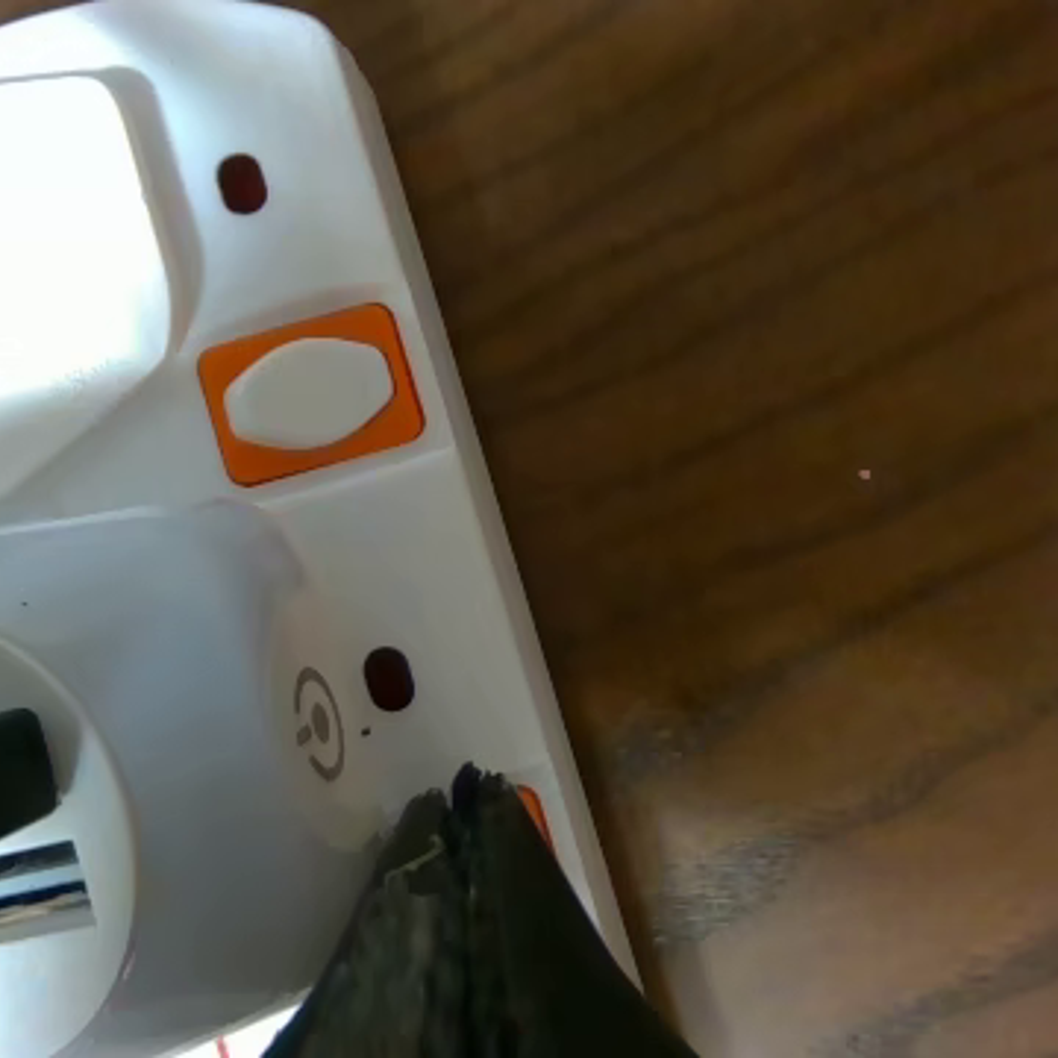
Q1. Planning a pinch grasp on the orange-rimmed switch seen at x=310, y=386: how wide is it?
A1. Width-wise, the orange-rimmed switch seen at x=310, y=386 comes in at 1.5cm.

